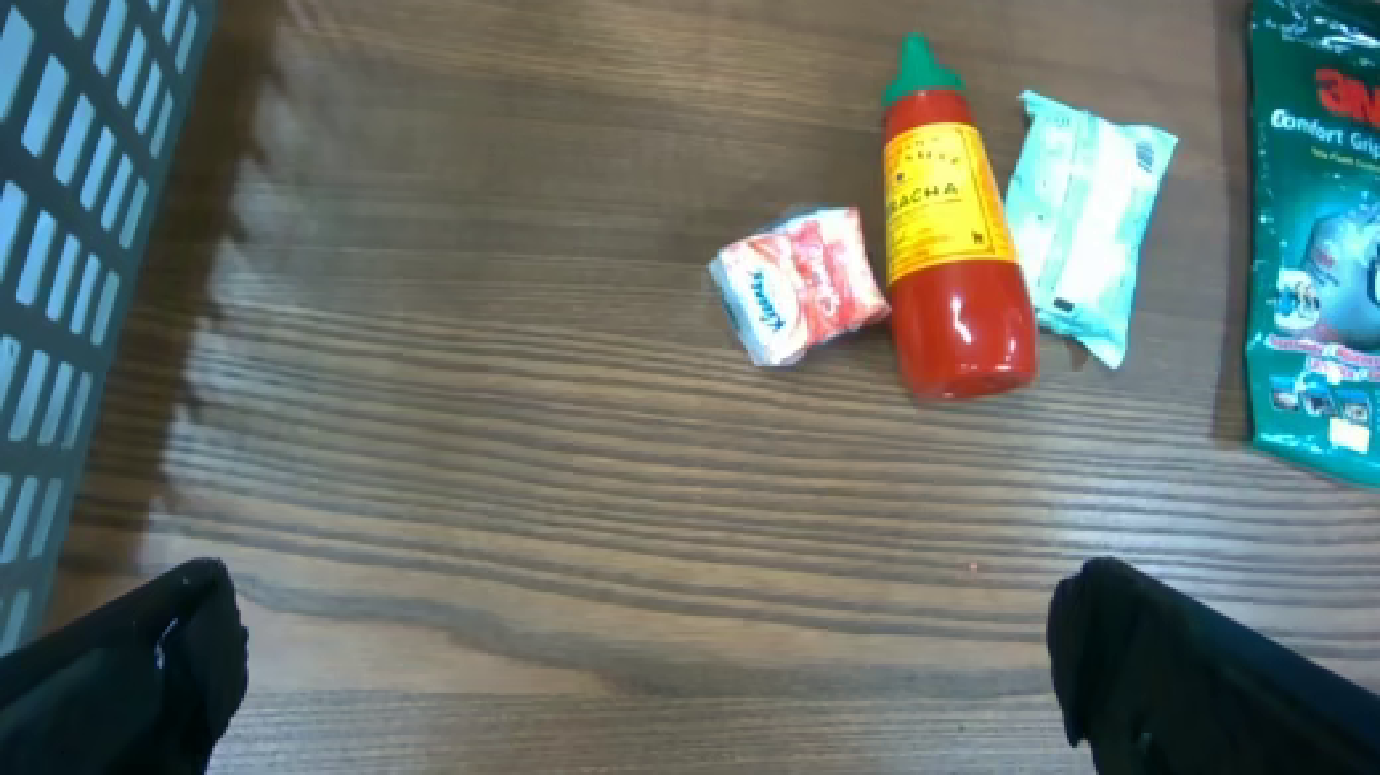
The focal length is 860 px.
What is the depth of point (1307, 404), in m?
0.43
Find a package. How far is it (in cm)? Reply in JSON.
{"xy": [1357, 364], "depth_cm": 44.3}
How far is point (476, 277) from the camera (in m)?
0.38
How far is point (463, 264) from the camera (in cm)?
38.1
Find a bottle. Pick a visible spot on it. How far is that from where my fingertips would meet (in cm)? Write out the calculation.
Where the fingertips would meet: at (650, 604), depth ≈ 9.5 cm
Bottle: at (956, 280), depth ≈ 36.4 cm
Forward = object depth − fingertip depth = 36.4 − 9.5 = 26.9 cm
Right of the fingertips ≈ 12.7 cm
Down from the fingertips ≈ -4.2 cm
Distance = √(forward² + right² + down²) = √(26.9² + 12.7² + (-4.2)²) = 30.0 cm
